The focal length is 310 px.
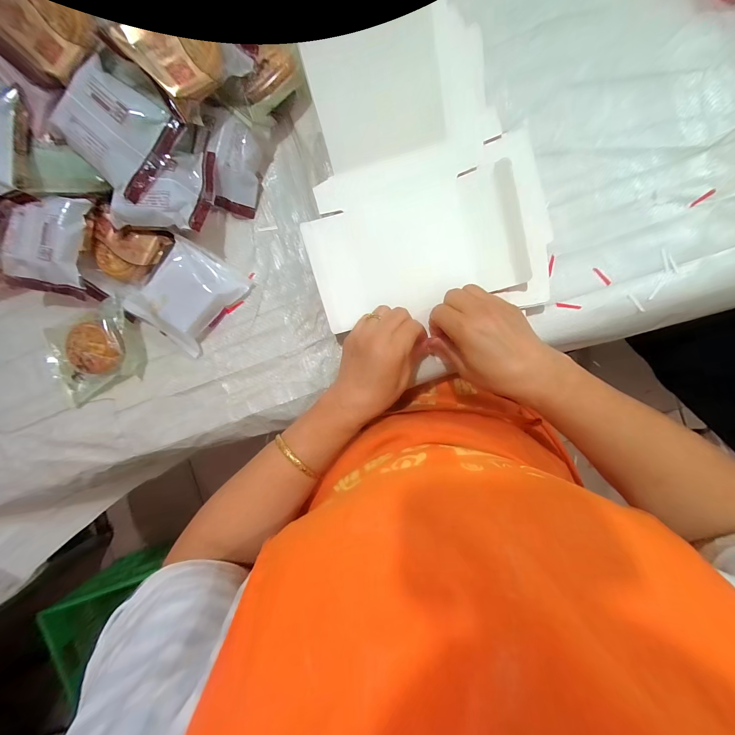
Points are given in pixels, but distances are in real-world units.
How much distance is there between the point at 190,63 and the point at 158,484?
3.930 feet

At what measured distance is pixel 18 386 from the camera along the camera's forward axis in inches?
17.90

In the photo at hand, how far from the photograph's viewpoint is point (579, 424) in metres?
0.276

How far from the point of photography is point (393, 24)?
284 millimetres

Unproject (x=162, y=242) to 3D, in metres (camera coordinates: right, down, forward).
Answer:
(-0.257, -0.156, 0.388)

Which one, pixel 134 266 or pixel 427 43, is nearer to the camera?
pixel 427 43

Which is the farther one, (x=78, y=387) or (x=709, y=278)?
(x=78, y=387)

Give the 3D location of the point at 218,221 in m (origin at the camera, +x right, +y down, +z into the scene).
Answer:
(-0.193, -0.189, 0.400)

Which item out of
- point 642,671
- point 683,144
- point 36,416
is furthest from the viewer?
point 36,416

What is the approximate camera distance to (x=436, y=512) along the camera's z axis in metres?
0.176

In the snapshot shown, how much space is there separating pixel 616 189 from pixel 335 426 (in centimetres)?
42.8

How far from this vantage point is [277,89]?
1.181 feet

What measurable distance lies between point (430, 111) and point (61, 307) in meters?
0.518

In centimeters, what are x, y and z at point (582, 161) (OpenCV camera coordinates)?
(25.3, -24.3, 36.5)

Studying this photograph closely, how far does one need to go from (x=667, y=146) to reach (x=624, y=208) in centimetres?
7.4

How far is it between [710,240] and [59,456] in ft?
2.864

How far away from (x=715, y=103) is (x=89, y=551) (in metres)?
1.907

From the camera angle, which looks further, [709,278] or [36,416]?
[36,416]

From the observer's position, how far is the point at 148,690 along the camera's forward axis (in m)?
0.155

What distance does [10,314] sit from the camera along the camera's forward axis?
43.3 cm

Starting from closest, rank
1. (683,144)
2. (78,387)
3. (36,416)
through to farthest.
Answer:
(683,144), (78,387), (36,416)

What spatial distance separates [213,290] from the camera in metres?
0.389

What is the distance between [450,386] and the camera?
16.77 inches
